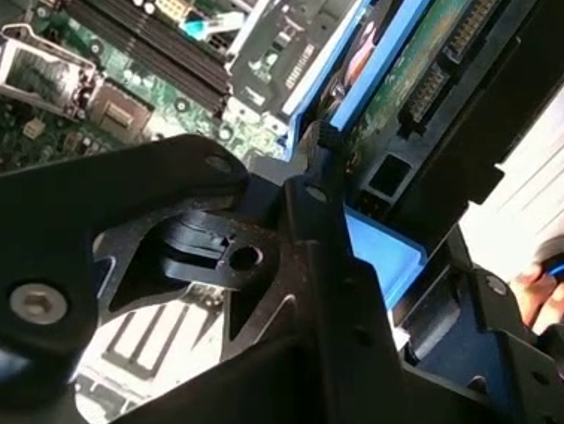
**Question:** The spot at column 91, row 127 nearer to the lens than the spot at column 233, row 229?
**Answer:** no

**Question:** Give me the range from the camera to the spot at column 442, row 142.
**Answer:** 12.2 centimeters

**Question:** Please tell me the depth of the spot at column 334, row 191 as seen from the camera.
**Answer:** 12.4 centimeters

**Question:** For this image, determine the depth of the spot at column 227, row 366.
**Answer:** 7.9 centimeters

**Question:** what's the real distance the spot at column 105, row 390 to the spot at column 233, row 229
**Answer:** 37.7 centimeters

